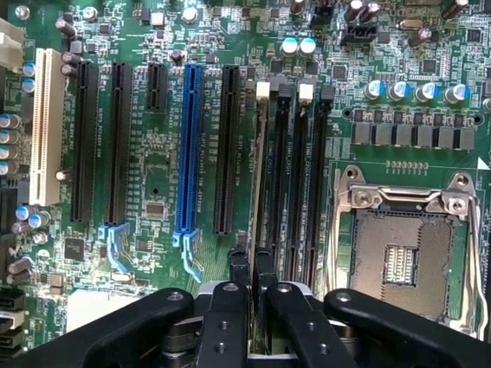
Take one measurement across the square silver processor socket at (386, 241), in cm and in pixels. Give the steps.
Real size ≈ 7.1 cm
Opposite edges: (330, 238), (466, 247)
Size in pixels = √((466 − 330)² + (247 − 238)²) = 136 px
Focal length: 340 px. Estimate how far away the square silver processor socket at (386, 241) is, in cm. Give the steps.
Depth = focal length × real size ÷ size in pixels = 340 × 7.1 ÷ 136 = 17.8 cm
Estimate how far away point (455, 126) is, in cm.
17.6
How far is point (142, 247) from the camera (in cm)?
19.5
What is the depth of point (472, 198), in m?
0.172
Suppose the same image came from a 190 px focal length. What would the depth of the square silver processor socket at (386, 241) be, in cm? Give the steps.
Depth = focal length × real size ÷ size in pixels = 190 × 7.1 ÷ 136 = 9.9 cm
